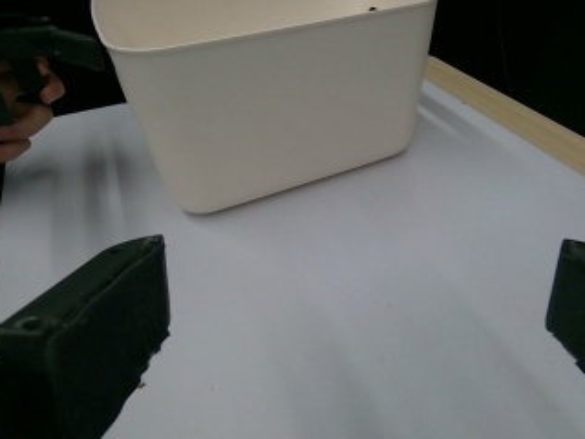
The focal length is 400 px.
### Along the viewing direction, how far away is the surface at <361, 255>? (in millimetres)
I'd say 306 mm.

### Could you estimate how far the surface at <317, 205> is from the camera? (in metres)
It's 0.353 m away.

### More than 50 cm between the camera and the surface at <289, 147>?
No

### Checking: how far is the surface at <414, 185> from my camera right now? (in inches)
14.3 in from the camera.

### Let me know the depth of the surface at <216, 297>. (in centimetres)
About 28.8 cm from the camera.

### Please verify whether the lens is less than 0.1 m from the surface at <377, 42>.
No

